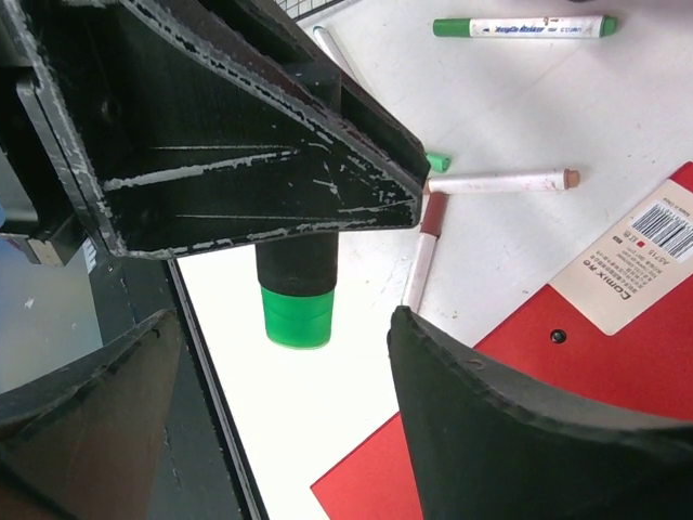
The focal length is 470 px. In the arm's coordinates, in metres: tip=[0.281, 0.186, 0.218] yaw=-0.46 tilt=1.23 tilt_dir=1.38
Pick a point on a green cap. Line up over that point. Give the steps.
Green cap: pixel (298, 314)
Going straight down, the gripper lands at: (308, 324)
Error right in the image ≈ -0.001 m
Error up in the image ≈ 0.003 m
Image right, in the arm's axes = (cos(yaw), sin(yaw)) = (cos(-0.46), sin(-0.46)) = (0.896, -0.444)
Image up, in the arm's axes = (-sin(yaw), cos(yaw)) = (0.444, 0.896)
Move = error right * image right + error up * image up = -0.001 * (0.896, -0.444) + 0.003 * (0.444, 0.896) = (0.000, 0.003) m
Goal = tip + move = (0.281, 0.186) + (0.000, 0.003) = (0.281, 0.189) m
Length of the move = sqrt(0.000^2 + 0.003^2) = 0.003 m
Already lined up (within 0.02 m)? 0.003 < 0.02, so yes
